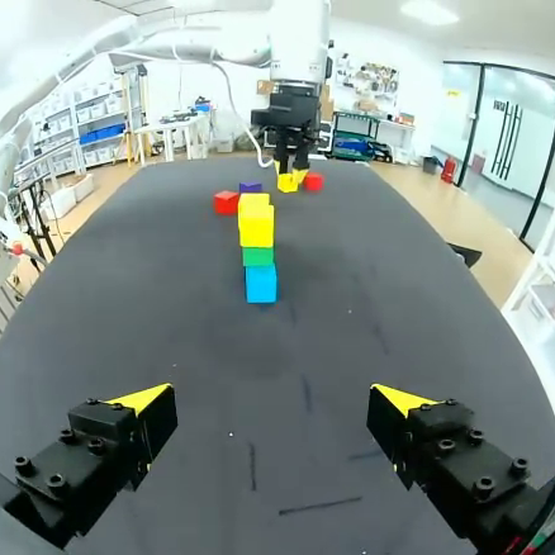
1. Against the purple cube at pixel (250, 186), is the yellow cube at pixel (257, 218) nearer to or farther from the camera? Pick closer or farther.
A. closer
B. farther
A
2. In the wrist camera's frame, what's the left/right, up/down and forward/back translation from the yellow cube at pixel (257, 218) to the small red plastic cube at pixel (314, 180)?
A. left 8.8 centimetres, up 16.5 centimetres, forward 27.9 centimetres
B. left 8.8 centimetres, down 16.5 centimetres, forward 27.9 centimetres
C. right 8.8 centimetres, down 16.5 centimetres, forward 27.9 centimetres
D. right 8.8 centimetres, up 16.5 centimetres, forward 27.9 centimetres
D
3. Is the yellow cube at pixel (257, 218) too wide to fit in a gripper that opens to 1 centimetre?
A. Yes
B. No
A
